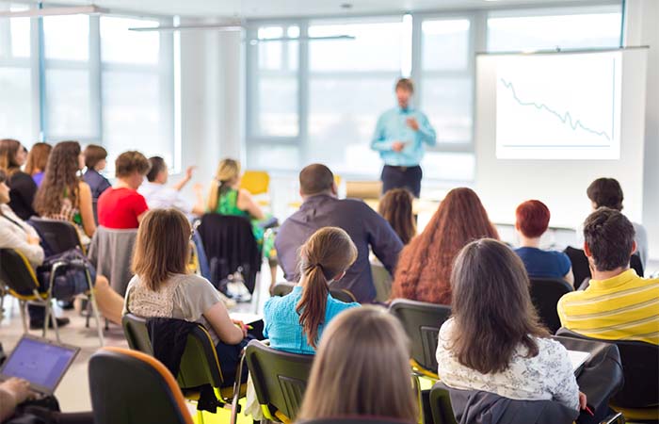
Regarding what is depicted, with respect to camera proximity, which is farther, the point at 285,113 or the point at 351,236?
the point at 285,113

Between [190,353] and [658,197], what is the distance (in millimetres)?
6822

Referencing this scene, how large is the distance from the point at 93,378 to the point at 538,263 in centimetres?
248

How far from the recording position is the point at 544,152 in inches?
320

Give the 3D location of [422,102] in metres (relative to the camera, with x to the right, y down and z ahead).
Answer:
(1.13, -1.34, 10.31)

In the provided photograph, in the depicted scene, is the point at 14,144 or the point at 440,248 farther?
the point at 14,144

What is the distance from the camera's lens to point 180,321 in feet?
10.7

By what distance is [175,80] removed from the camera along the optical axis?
38.0ft

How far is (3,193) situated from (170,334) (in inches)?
103

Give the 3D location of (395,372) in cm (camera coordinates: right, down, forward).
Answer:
(12, 29, 154)

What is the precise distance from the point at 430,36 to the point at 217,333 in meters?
7.46

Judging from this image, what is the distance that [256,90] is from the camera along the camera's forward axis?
11.6m

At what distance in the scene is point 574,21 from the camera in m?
9.41

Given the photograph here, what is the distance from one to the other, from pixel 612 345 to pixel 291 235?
7.07 ft

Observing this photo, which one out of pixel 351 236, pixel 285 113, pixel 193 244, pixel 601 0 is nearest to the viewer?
pixel 351 236

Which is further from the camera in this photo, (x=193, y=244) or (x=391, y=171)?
(x=391, y=171)

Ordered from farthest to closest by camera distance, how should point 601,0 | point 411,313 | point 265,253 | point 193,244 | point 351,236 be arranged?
point 601,0
point 265,253
point 193,244
point 351,236
point 411,313

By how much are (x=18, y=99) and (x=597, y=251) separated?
313 inches

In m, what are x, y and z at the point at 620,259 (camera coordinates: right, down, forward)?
(1.10, 0.18, 3.17)

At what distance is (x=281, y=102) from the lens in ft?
37.5

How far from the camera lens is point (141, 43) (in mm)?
10992

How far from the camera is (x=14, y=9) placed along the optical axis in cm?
938

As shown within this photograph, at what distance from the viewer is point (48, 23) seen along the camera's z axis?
983 centimetres
